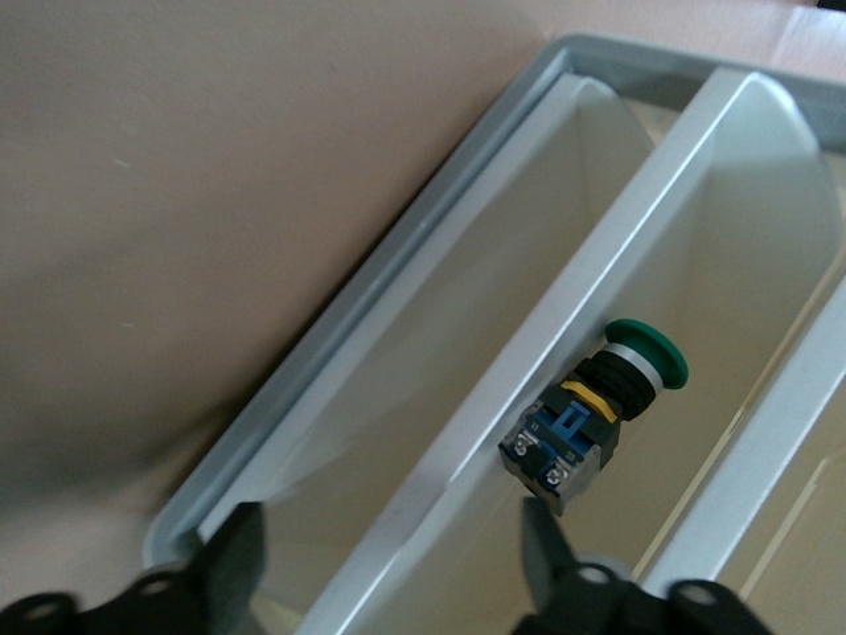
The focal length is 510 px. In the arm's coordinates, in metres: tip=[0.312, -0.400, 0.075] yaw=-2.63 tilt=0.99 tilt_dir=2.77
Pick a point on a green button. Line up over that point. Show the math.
Green button: pixel (600, 402)
Going straight down, the gripper lands at: (281, 401)
Gap right in the image: about 0.077 m
Gap up in the image: about 0.011 m
Image right, in the arm's axes = (cos(yaw), sin(yaw)) = (cos(-2.63), sin(-2.63)) = (-0.872, -0.490)
Image up, in the arm's axes = (-sin(yaw), cos(yaw)) = (0.490, -0.872)
Move = gap right * image right + gap up * image up = 0.077 * (-0.872, -0.490) + 0.011 * (0.490, -0.872) = (-0.062, -0.047) m
Target = tip + move = (0.312, -0.400) + (-0.062, -0.047) = (0.250, -0.447) m
Distance to move = sqrt((-0.062)^2 + (-0.047)^2) = 0.078 m
Lined up already (within 0.02 m)? 0.078 >= 0.02, so no
